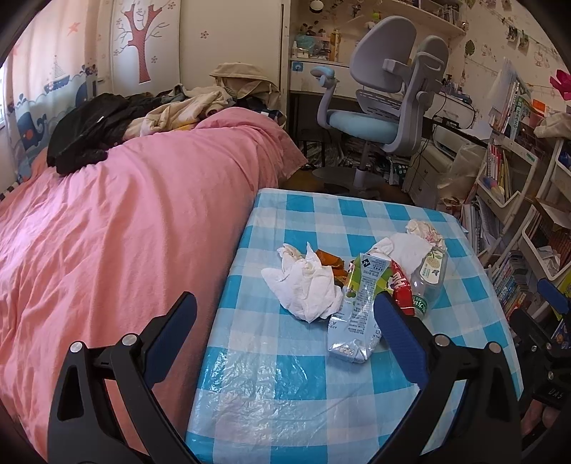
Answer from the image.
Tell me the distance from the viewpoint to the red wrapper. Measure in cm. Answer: 24
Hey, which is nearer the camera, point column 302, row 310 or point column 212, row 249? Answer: point column 302, row 310
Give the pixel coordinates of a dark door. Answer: Can't see any dark door
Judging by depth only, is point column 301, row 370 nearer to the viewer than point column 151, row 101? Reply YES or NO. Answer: YES
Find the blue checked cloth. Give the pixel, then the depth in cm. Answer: column 303, row 364, 21 centimeters
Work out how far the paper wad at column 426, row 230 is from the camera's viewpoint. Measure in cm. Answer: 36
